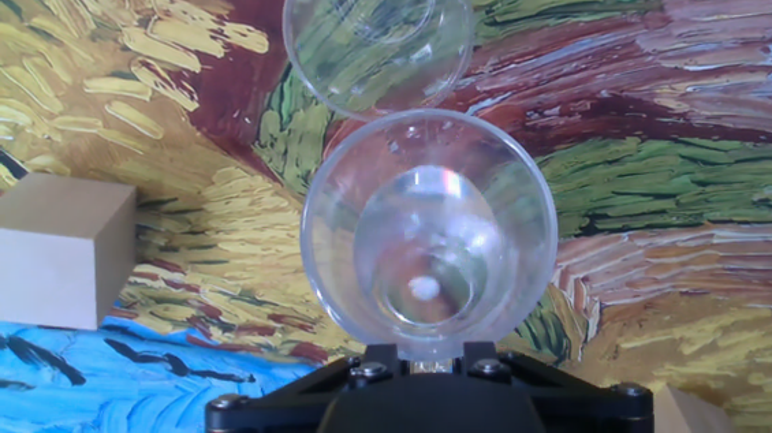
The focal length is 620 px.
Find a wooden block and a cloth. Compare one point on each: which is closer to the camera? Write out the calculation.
Wooden block: at (62, 249), depth ≈ 31.2 cm
Cloth: at (711, 92), depth ≈ 36.4 cm
Comparison: 31.2 < 36.4
Closer to the camera: wooden block
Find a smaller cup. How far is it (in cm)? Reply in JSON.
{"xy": [379, 23], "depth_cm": 33.2}
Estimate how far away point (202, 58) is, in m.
0.333
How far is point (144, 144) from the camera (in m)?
0.352
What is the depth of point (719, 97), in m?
0.365
